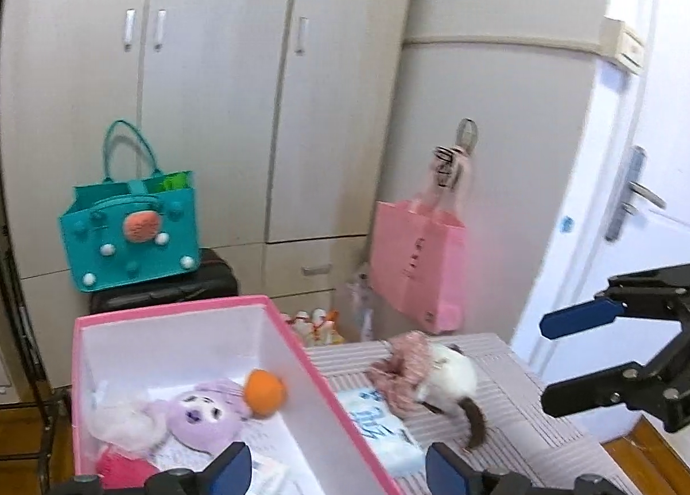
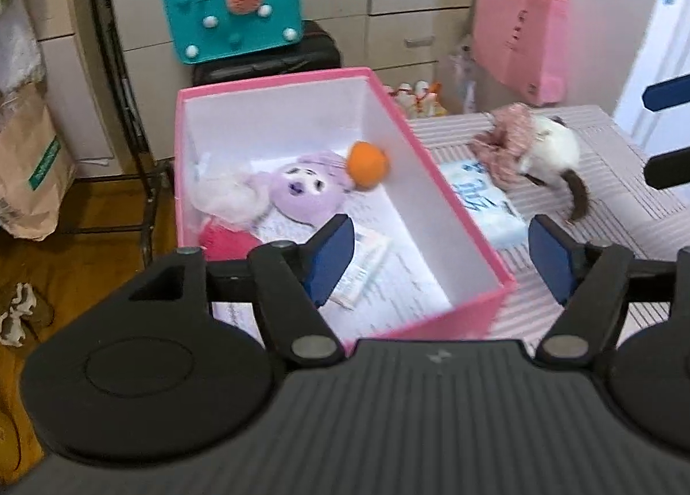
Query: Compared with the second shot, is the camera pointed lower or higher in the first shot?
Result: higher
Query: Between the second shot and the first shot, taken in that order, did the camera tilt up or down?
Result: up
